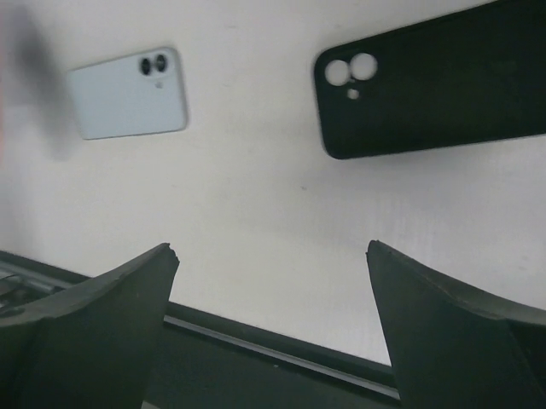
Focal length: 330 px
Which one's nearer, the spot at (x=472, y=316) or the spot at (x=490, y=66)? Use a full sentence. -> In this photo, of the spot at (x=472, y=316) and the spot at (x=490, y=66), the one closer to the camera is the spot at (x=472, y=316).
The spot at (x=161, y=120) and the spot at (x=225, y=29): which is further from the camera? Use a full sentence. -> Of the two, the spot at (x=161, y=120) and the spot at (x=225, y=29), the farther is the spot at (x=161, y=120).
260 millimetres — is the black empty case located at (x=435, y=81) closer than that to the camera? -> Yes.
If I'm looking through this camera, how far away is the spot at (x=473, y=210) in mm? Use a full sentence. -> In camera coordinates, the spot at (x=473, y=210) has a depth of 216 millimetres.
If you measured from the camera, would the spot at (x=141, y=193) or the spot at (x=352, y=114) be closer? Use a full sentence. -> Measured from the camera, the closer of the spot at (x=141, y=193) and the spot at (x=352, y=114) is the spot at (x=352, y=114).
